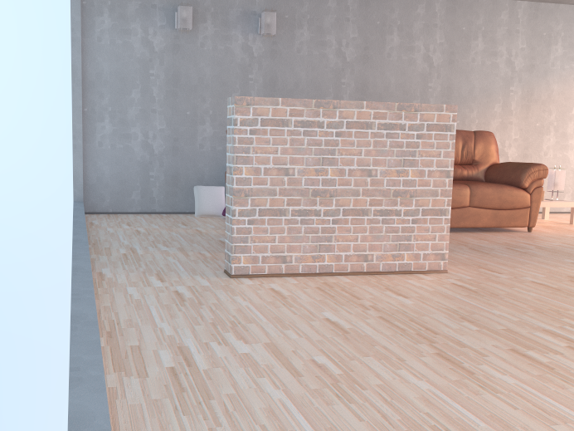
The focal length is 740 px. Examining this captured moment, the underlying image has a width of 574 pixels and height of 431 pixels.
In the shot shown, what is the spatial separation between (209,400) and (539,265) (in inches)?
138

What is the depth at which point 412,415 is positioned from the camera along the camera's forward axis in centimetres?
222

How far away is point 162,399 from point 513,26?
25.0 ft

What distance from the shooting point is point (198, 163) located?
788cm

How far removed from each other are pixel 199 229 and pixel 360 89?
280cm

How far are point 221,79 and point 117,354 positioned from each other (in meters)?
5.48

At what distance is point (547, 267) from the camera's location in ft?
16.6

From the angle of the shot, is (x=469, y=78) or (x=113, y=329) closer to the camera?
(x=113, y=329)

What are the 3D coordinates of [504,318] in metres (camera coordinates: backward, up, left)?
(-3.53, -0.49, -1.04)

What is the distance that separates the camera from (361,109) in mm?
4453

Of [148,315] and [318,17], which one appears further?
[318,17]

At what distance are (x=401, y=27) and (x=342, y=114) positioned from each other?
14.1 feet

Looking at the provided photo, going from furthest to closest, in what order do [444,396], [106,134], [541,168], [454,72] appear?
[454,72] > [106,134] > [541,168] > [444,396]

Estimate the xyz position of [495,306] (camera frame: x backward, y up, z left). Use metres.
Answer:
(-3.80, -0.47, -1.07)

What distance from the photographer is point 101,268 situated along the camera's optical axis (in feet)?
14.8

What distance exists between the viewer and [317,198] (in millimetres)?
4436

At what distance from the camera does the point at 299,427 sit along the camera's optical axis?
2.10 metres

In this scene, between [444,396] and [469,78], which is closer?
[444,396]

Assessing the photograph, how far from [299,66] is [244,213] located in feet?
13.5

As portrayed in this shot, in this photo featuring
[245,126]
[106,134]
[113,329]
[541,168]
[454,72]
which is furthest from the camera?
[454,72]

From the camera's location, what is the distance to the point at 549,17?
885cm

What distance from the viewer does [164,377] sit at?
8.20 feet

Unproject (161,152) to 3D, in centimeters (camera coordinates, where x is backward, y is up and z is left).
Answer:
(-777, 66, 133)
